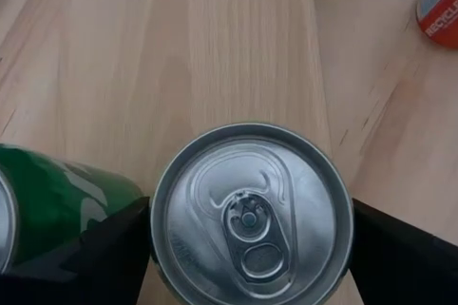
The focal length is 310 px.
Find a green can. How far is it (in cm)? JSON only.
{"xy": [8, 200], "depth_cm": 9.8}
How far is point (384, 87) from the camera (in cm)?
25.2
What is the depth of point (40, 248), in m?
0.099
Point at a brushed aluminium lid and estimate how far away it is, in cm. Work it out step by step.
Pixel: (252, 214)
Edge pixels: (152, 224), (352, 224)
Apparent size = 352 - 152 = 200 px
Real size ≈ 5.8 cm
Depth = focal length · real size / apparent size = 310 · 5.8 / 200 = 9.0 cm
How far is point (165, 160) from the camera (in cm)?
22.5
